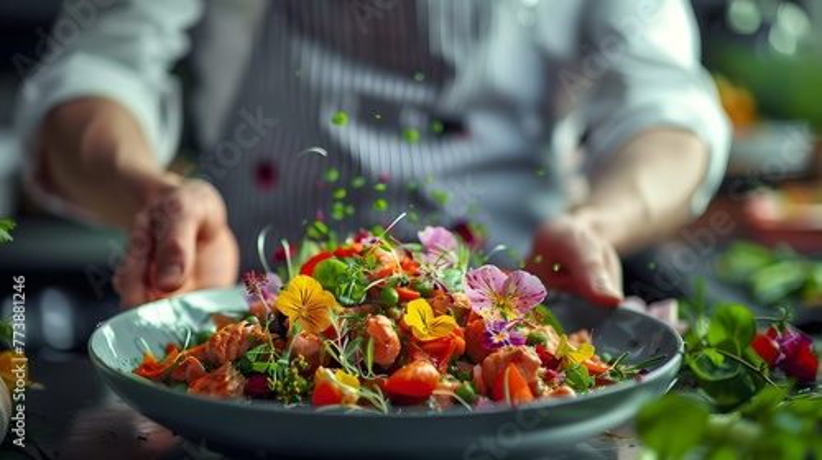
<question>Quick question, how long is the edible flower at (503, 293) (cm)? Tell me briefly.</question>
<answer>Roughly 4.3 centimetres at its longest.</answer>
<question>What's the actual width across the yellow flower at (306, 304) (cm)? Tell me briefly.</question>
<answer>Best guess: 3.1 centimetres.</answer>
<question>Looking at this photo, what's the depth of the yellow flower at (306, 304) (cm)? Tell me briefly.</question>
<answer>Maybe 87.3 centimetres.</answer>
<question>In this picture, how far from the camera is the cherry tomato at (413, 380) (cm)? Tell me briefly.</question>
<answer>I'd estimate 82.3 centimetres.</answer>
